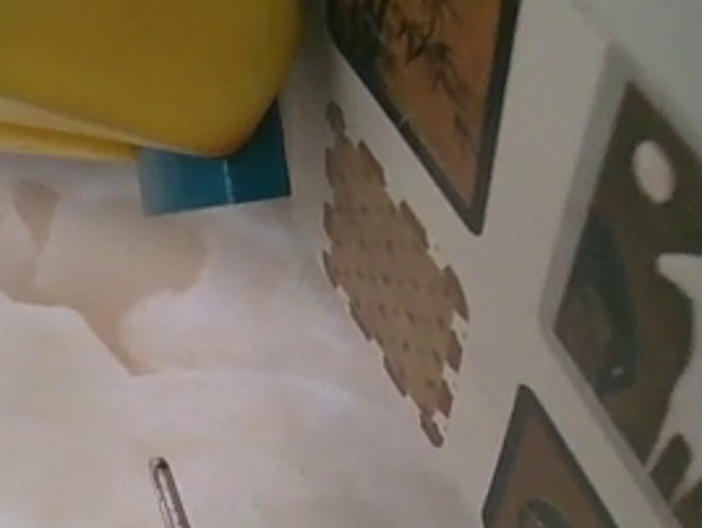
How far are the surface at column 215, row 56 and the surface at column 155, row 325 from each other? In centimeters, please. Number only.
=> 7.5
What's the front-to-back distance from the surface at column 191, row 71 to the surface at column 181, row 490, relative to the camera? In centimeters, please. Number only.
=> 5.4
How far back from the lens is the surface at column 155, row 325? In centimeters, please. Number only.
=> 15.6
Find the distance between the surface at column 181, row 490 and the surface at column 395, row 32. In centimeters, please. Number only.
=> 8.0
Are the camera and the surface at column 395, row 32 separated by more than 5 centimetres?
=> Yes
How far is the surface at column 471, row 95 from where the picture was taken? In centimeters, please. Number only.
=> 7.3
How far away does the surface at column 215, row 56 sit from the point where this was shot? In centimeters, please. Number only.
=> 8.8
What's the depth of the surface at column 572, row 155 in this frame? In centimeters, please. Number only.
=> 6.2
